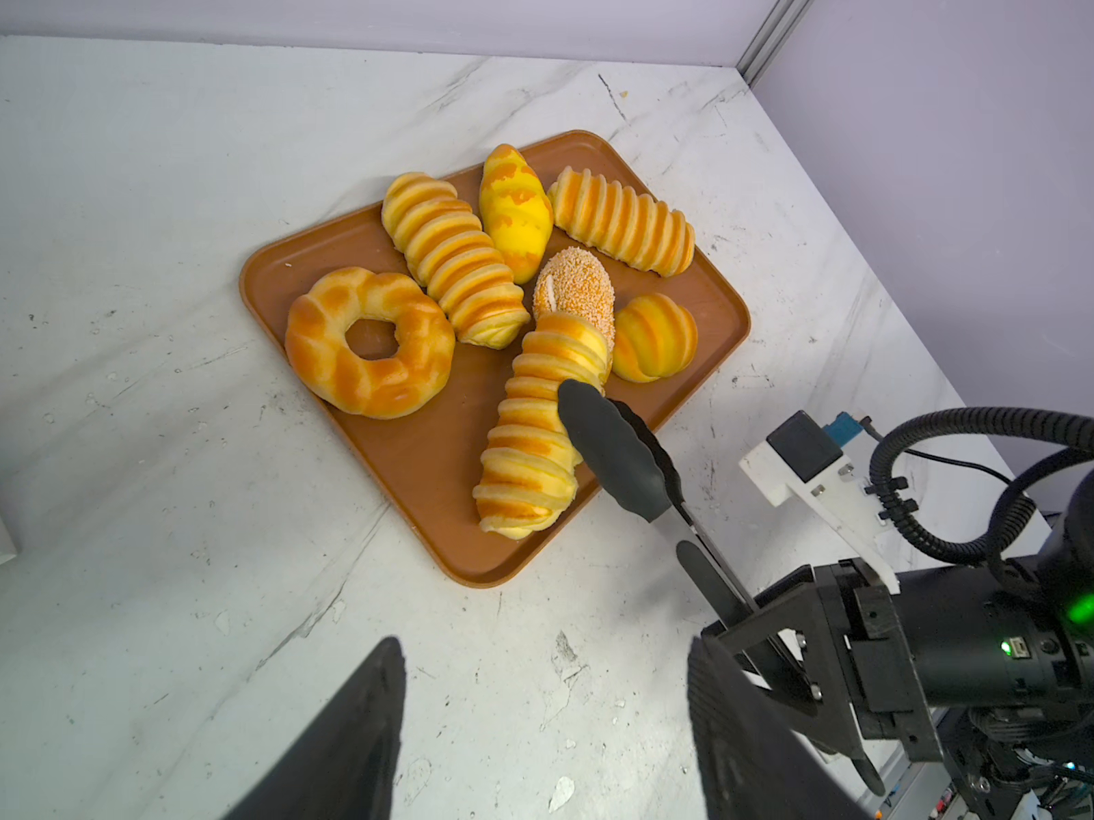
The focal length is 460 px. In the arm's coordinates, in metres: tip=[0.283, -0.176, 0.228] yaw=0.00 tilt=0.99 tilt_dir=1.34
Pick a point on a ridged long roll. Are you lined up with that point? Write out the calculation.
Ridged long roll: at (534, 439)
Where the gripper would land if it went straight down: (428, 666)
Error right in the picture ≈ 0.045 m
Error up in the picture ≈ 0.117 m
Picture right, in the arm's axes = (cos(yaw), sin(yaw)) = (cos(0.00), sin(0.00)) = (1.000, 0.000)
Picture up, in the arm's axes = (-sin(yaw), cos(yaw)) = (0.000, 1.000)
Move = error right × picture right + error up × picture up = 0.045 × (1.000, 0.000) + 0.117 × (0.000, 1.000) = (0.045, 0.117) m
New position = tip + move = (0.283, -0.176) + (0.045, 0.117) = (0.328, -0.059) m
Distance to move = √(0.045² + 0.117²) = 0.125 m
Lined up (within 0.02 m)? 0.125 ≥ 0.02, so no
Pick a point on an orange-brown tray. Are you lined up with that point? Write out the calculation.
Orange-brown tray: at (421, 462)
Where the gripper would land if it went straight down: (428, 666)
Error right in the picture ≈ -0.018 m
Error up in the picture ≈ 0.113 m
Picture right, in the arm's axes = (cos(yaw), sin(yaw)) = (cos(0.00), sin(0.00)) = (1.000, 0.000)
Picture up, in the arm's axes = (-sin(yaw), cos(yaw)) = (0.000, 1.000)
Move = error right × picture right + error up × picture up = -0.018 × (1.000, 0.000) + 0.113 × (0.000, 1.000) = (-0.018, 0.113) m
New position = tip + move = (0.283, -0.176) + (-0.018, 0.113) = (0.265, -0.063) m
Distance to move = √((-0.018)² + 0.113²) = 0.114 m
Lined up (within 0.02 m)? 0.114 ≥ 0.02, so no
